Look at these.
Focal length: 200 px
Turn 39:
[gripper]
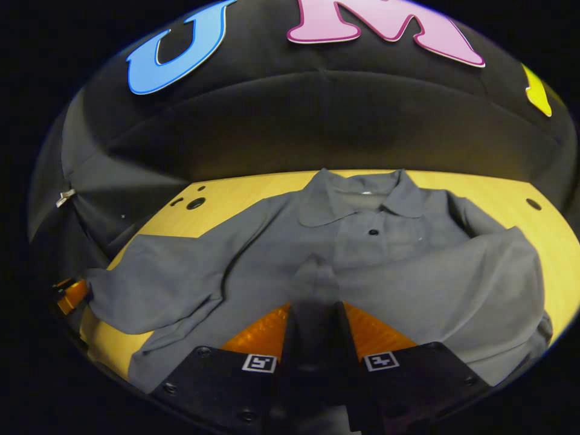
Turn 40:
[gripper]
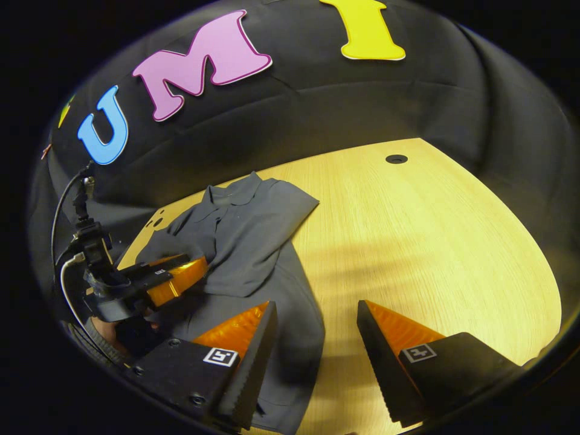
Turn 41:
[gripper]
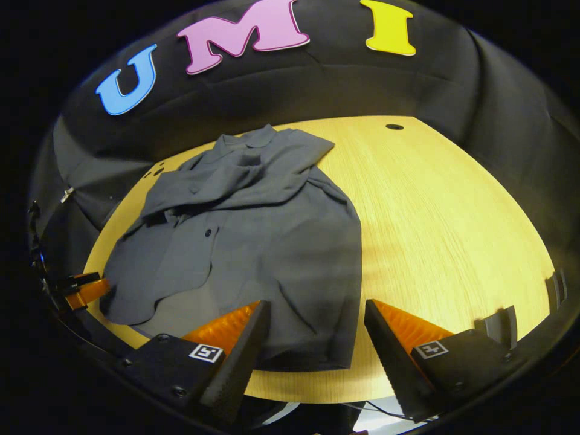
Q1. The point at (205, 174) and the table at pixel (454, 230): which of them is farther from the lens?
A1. Farther: the point at (205, 174)

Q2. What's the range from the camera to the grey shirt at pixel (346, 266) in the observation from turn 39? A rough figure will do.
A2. The depth is 0.21 meters.

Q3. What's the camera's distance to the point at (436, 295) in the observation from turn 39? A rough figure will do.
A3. Roughly 0.14 meters.

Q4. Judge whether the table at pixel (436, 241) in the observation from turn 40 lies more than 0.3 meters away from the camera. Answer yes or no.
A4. no

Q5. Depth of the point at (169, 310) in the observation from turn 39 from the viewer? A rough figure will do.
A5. It's roughly 0.17 meters from the lens.

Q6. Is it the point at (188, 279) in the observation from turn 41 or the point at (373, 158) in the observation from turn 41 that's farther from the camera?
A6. The point at (373, 158) in the observation from turn 41 is further away.

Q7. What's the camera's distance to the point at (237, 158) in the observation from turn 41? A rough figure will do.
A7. Maybe 0.31 meters.

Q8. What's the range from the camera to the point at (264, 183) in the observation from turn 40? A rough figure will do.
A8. I'd say 0.48 meters.

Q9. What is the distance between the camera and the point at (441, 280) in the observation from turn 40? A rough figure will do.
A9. The camera is 0.16 meters from the point at (441, 280) in the observation from turn 40.

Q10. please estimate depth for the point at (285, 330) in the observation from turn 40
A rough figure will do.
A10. Its depth is about 0.19 meters.

